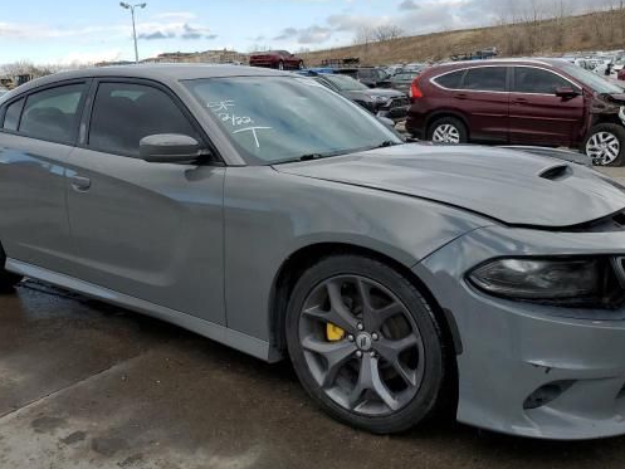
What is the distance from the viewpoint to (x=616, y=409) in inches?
93.0

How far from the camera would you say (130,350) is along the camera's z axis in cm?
368

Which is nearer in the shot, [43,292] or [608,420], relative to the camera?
[608,420]

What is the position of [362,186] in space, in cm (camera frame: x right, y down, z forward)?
(20, -19, 270)

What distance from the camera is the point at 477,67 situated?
10777 mm

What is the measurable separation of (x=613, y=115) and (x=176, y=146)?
8.56 metres

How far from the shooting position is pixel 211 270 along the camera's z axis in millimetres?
3078

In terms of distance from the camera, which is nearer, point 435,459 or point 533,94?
point 435,459

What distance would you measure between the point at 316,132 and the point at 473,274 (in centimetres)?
143

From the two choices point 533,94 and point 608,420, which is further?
point 533,94

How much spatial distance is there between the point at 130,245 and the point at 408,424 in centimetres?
168

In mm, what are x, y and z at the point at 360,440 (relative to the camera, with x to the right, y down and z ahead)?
(192, 829, 2702)

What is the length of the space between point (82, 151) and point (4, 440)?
1581mm

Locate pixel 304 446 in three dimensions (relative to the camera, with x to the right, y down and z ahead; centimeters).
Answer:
(-3, 85, 269)

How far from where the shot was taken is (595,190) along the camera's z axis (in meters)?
2.80

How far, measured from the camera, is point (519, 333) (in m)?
2.27

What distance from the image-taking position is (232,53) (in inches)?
2654

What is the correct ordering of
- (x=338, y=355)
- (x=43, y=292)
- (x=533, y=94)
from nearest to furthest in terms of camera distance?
(x=338, y=355), (x=43, y=292), (x=533, y=94)

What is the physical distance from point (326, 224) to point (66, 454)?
1386 millimetres

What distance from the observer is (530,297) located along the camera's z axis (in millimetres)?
2299

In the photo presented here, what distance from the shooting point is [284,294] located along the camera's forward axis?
2.90 m

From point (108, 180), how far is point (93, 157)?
0.73ft

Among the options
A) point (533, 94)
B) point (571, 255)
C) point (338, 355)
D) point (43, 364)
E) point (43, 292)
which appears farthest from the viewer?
point (533, 94)
